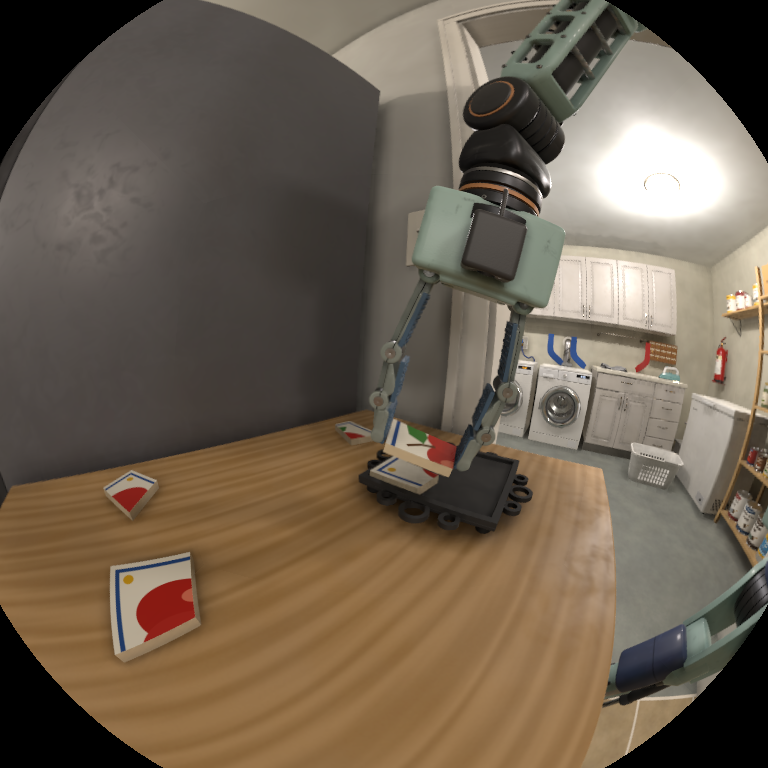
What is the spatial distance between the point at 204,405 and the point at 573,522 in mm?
454

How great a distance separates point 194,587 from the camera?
0.100 m

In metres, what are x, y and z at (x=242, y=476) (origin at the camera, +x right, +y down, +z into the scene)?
(-0.153, 0.100, 0.249)

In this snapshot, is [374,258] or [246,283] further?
[374,258]

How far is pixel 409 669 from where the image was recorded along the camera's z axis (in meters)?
0.077

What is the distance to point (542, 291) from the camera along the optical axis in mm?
141

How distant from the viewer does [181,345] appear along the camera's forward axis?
271 millimetres

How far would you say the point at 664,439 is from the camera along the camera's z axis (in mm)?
1728

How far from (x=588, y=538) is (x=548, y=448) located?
9.179ft

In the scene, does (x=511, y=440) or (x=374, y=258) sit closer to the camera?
(x=374, y=258)

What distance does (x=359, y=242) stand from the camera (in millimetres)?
482

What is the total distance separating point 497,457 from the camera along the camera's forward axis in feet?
0.969

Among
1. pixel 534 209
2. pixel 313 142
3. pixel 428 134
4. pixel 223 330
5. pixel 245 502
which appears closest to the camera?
pixel 534 209

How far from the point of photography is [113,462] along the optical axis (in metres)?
0.202

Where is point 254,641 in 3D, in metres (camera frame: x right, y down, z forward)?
(-0.068, 0.135, 0.081)

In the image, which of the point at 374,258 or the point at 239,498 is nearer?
the point at 239,498

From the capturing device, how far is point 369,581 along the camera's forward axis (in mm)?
140

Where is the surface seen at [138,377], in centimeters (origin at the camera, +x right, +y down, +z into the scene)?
(-30.0, -0.8, 22.8)

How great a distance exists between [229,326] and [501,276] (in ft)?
1.111

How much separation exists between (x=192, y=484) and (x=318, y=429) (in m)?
0.225

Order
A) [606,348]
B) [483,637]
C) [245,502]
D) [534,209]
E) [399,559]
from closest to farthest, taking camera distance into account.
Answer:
[483,637]
[534,209]
[399,559]
[245,502]
[606,348]

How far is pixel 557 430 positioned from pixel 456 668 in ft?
9.860

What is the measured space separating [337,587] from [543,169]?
31.9 centimetres
